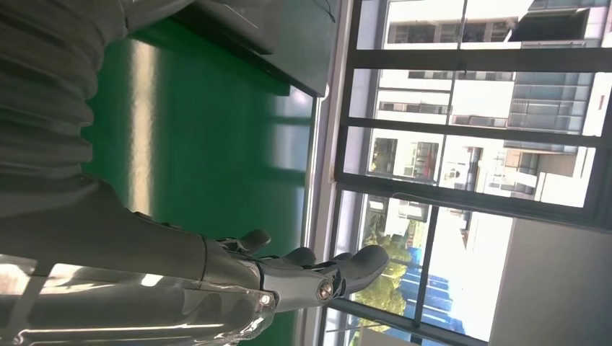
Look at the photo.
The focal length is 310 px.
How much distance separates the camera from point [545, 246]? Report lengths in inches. 98.4 inches
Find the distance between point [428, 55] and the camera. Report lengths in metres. 2.642 metres
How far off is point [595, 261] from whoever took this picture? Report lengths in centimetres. 235.8 centimetres
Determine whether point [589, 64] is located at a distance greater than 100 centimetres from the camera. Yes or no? yes
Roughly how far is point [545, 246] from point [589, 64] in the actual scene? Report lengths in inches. 55.1 inches
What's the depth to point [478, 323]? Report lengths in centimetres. 282.2 centimetres
